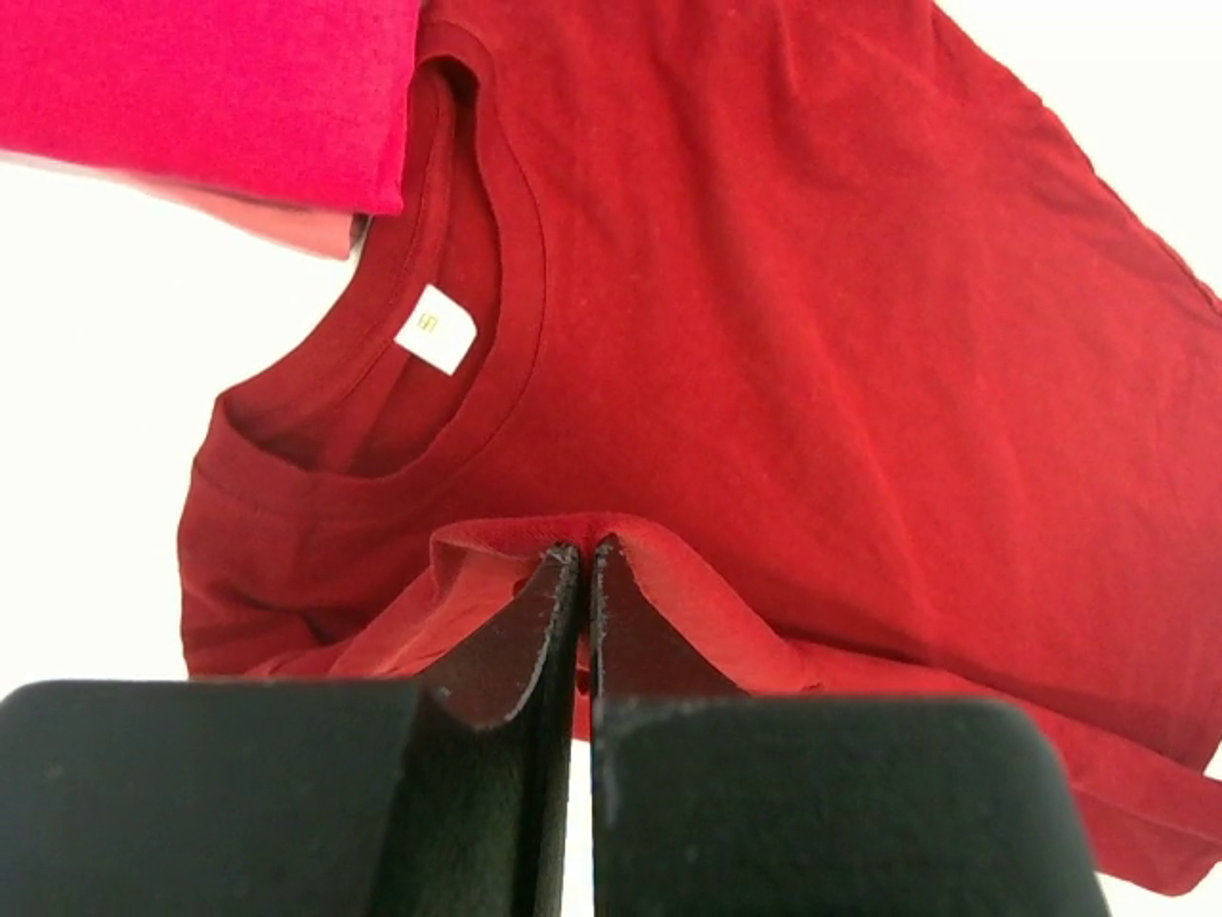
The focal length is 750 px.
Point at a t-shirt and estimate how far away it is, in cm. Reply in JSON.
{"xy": [833, 339], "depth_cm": 35.0}
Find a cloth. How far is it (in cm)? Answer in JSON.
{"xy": [252, 100], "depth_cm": 21.8}
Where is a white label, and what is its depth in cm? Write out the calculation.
Pixel: (440, 333)
Edge pixels: (412, 313), (468, 348)
Size in the image = √((468 - 412)² + (348 - 313)²) = 66 px
True size ≈ 2.5 cm
Distance from the camera = focal length · true size / size in the image = 750 · 2.5 / 66 = 28.4 cm
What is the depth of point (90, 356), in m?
0.256
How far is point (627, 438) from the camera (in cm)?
32.5
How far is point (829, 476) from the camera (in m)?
0.359
